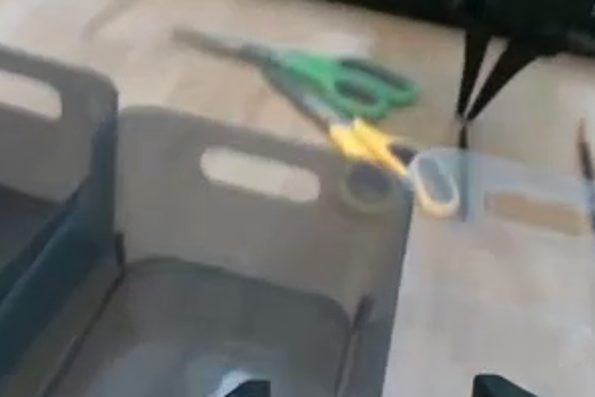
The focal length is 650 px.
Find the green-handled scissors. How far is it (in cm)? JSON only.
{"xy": [357, 85], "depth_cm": 48.2}
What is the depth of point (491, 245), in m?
0.384
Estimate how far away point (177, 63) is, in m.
0.482
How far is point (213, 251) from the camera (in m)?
0.338
